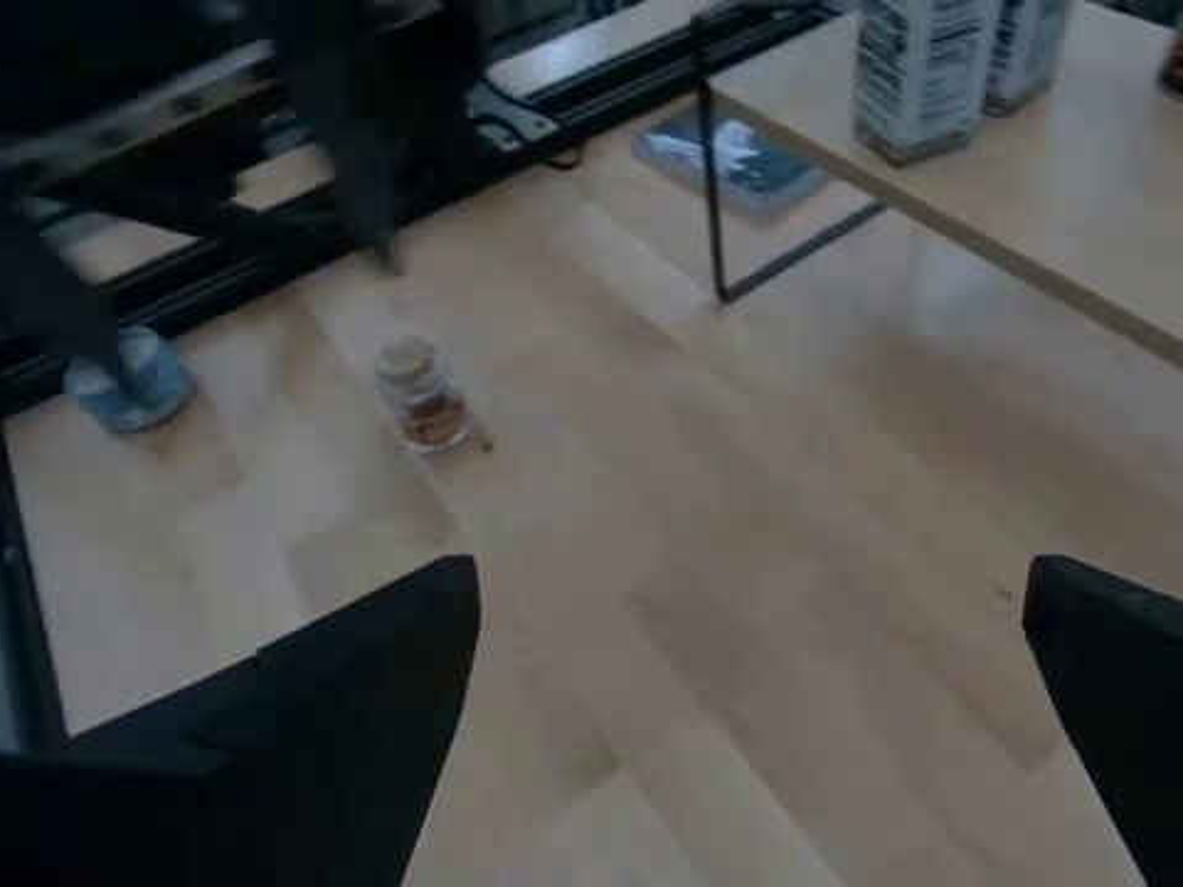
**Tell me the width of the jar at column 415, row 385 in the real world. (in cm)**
Approximately 3.7 centimeters.

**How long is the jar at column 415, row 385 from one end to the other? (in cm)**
Approximately 6.6 centimeters.

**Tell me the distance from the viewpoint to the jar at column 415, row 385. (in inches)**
Approximately 17.2 inches.

